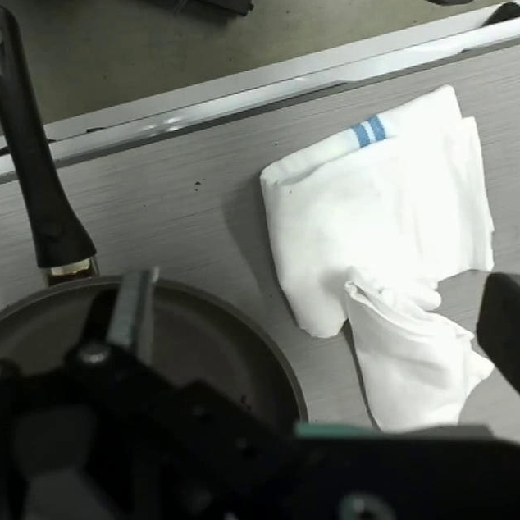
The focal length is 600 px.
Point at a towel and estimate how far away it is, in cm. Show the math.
Position in the image: (376, 198)
Opposite edges: (280, 282), (491, 246)
Apparent size = sqrt((491 - 280)^2 + (282 - 246)^2) = 214 px
Real size: about 19.3 cm
Depth = focal length * real size / apparent size = 600 * 19.3 / 214 = 54.1 cm
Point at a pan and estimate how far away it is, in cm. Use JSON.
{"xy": [212, 346], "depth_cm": 52.9}
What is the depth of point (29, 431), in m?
0.101
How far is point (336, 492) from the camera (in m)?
0.073
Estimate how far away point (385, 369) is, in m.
0.532
